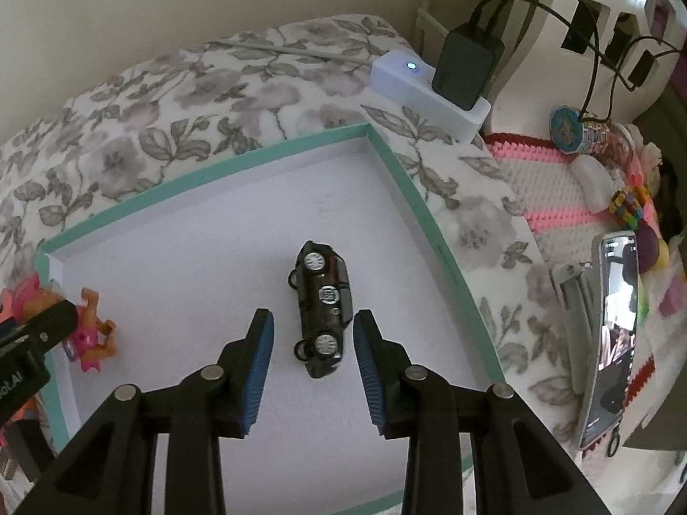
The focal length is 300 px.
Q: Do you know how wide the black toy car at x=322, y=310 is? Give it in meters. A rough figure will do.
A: around 0.03 meters
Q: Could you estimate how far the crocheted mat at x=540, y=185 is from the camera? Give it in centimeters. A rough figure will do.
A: around 23 centimeters
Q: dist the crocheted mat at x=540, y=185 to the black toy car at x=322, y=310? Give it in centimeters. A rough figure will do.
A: around 26 centimeters
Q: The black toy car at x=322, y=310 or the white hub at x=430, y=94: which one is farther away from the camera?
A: the white hub
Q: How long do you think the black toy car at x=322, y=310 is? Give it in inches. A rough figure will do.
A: around 3 inches
